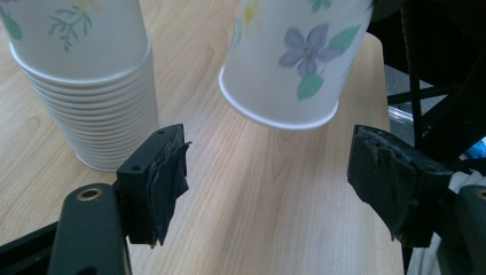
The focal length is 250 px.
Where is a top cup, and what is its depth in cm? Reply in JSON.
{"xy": [79, 41], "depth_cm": 11.7}
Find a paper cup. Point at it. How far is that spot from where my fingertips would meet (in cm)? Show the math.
Where the fingertips would meet: pixel (264, 154), depth ≈ 11.4 cm
Paper cup: pixel (296, 41), depth ≈ 10.0 cm
Forward = object depth − fingertip depth = 10.0 − 11.4 = -1.4 cm
Right of the fingertips ≈ 1.2 cm
Down from the fingertips ≈ -4.6 cm
Total distance = √(forward² + right² + down²) = √((-1.4)² + 1.2² + (-4.6)²) = 5.0 cm
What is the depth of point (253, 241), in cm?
19.9
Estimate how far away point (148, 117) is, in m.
0.188
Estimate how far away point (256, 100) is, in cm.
12.2
